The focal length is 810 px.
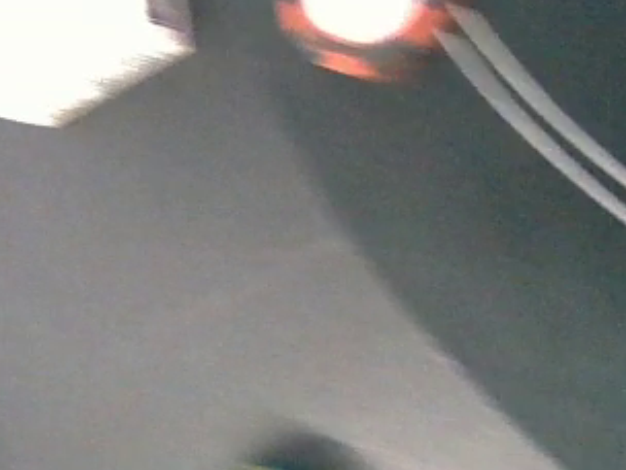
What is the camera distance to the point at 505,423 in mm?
173

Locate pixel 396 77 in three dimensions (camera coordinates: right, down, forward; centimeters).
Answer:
(1.8, -3.5, 18.8)

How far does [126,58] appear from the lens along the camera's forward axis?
22.8cm

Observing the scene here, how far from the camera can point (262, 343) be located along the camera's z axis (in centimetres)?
20.9

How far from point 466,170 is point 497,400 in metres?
0.049

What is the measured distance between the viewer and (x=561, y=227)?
0.547ft

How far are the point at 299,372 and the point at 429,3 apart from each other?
0.091 meters

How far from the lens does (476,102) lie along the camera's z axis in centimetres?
17.8

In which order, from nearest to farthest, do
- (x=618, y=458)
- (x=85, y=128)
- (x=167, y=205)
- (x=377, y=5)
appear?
(x=618, y=458) < (x=377, y=5) < (x=167, y=205) < (x=85, y=128)

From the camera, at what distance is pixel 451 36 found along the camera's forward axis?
18.1 cm

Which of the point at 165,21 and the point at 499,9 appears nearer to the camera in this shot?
the point at 499,9

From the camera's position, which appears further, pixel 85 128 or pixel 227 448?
pixel 85 128

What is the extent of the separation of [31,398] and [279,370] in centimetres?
10.6

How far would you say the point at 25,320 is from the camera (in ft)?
0.870

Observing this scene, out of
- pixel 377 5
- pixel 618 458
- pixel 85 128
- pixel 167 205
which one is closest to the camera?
pixel 618 458

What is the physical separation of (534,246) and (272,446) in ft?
0.274

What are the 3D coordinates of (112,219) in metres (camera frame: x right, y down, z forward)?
(-0.061, -0.005, 0.242)

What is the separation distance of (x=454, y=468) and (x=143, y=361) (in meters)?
0.098

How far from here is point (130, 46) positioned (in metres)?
0.221

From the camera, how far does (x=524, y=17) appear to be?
0.569ft

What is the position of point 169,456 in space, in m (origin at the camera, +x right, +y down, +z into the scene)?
(-0.041, 0.064, 0.225)

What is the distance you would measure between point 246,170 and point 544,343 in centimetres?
8.8

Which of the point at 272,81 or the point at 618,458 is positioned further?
the point at 272,81
